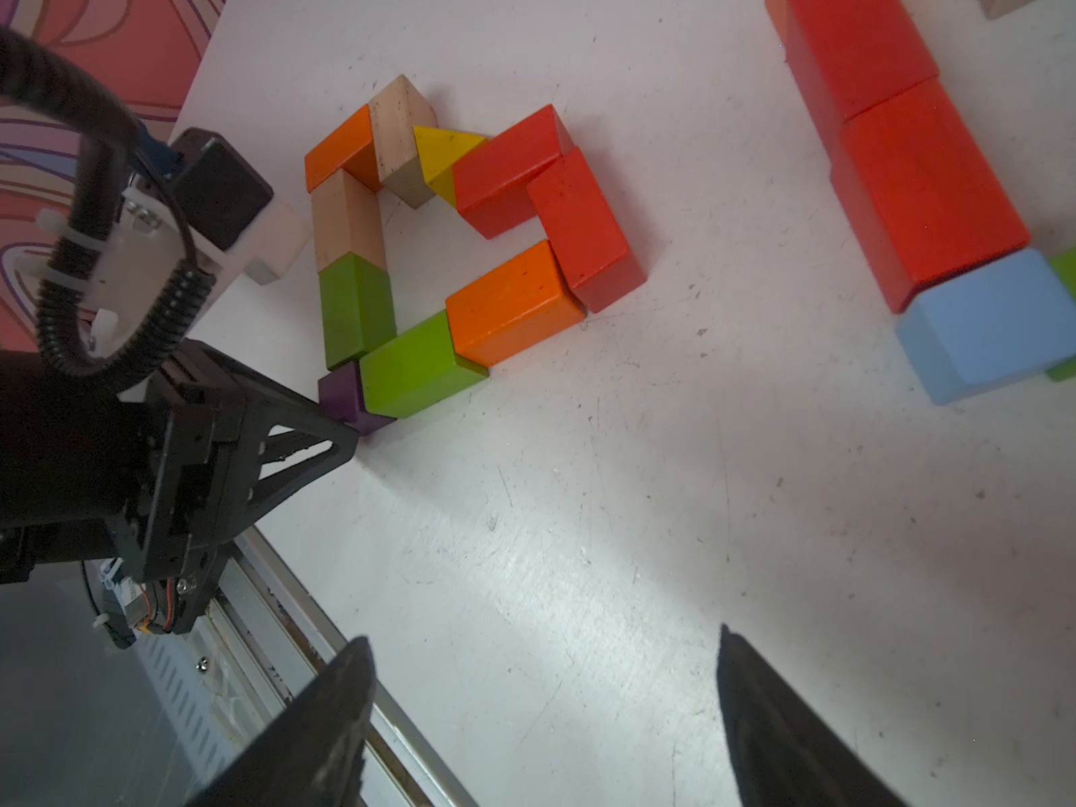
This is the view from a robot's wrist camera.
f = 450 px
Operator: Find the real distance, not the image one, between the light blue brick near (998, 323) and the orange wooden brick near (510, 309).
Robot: 170 mm
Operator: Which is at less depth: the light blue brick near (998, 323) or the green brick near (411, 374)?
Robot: the light blue brick
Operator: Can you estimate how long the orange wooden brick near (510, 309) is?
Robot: 61 mm
